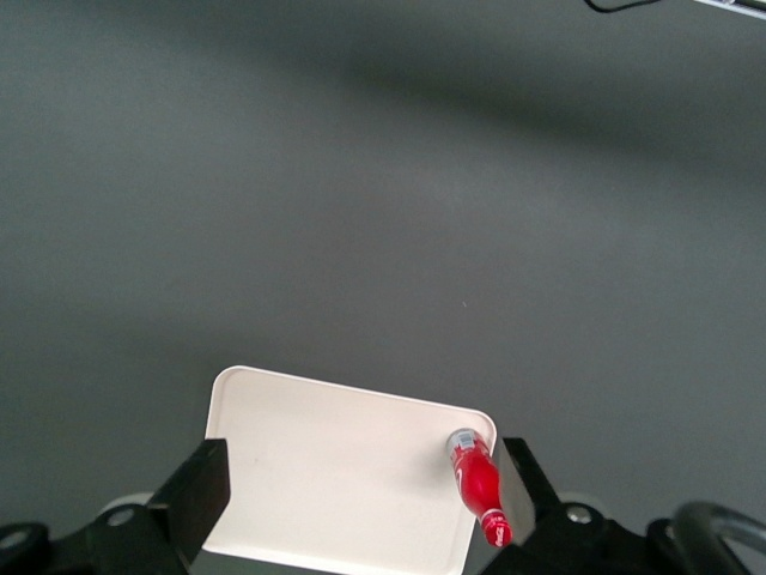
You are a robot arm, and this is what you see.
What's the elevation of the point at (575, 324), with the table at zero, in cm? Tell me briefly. It's 0.0 centimetres up.
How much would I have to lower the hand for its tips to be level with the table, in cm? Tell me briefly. The drop is 45.0 centimetres.
